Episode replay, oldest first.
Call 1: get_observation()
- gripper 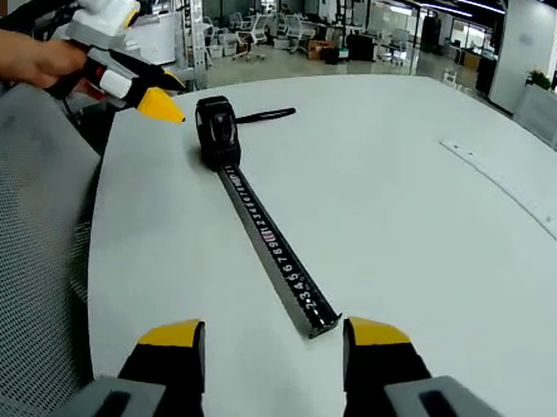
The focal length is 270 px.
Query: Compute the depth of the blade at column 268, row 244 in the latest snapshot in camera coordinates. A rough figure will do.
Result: 24 cm
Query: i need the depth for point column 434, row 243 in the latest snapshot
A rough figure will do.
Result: 26 cm
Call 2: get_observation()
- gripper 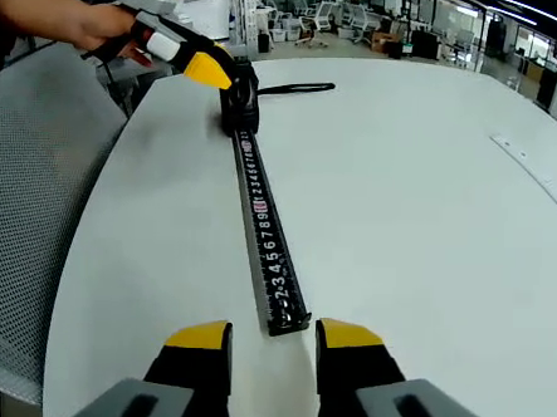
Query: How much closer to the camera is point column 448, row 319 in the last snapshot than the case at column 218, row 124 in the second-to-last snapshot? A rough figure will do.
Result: 16 cm
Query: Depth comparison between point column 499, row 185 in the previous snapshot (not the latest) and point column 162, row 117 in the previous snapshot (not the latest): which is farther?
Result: point column 499, row 185 in the previous snapshot (not the latest)
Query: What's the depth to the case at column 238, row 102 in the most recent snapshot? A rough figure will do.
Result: 29 cm
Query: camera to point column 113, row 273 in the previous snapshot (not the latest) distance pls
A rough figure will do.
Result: 22 cm
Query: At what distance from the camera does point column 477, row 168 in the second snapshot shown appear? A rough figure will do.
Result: 27 cm
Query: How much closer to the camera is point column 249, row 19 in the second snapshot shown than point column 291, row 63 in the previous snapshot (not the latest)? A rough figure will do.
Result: 330 cm
